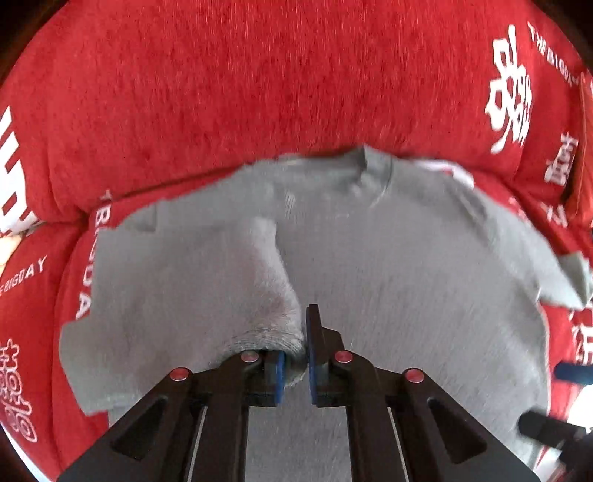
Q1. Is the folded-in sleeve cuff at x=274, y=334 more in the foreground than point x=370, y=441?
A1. No

